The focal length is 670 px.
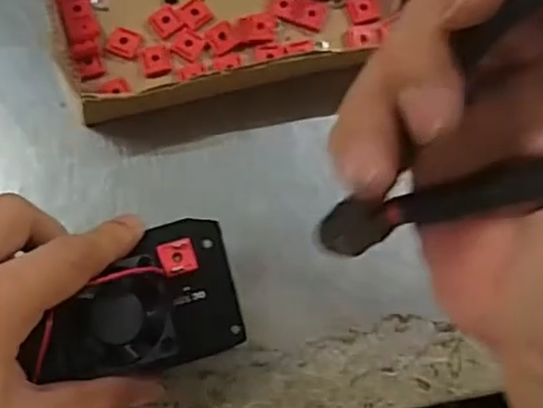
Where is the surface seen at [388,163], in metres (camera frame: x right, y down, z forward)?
(0.028, -0.010, 0.178)

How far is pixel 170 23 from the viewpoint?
0.315 meters

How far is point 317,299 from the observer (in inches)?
11.92

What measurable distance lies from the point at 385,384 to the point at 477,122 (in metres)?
0.140

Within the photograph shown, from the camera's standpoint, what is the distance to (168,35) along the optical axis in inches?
12.36

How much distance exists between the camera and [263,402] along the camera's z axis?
0.287 meters

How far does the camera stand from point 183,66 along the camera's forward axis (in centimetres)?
31.3

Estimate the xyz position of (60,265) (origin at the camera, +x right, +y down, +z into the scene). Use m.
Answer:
(-0.073, 0.021, 0.223)

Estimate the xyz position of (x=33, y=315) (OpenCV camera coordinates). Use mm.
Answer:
(-80, 37, 212)

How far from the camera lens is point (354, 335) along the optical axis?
0.301 m

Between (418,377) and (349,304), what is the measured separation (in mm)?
43

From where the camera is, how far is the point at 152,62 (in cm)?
30.8

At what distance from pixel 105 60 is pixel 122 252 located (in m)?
0.103

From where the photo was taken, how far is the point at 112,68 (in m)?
0.307

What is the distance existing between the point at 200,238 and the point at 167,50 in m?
0.093

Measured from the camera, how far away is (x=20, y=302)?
0.207 meters
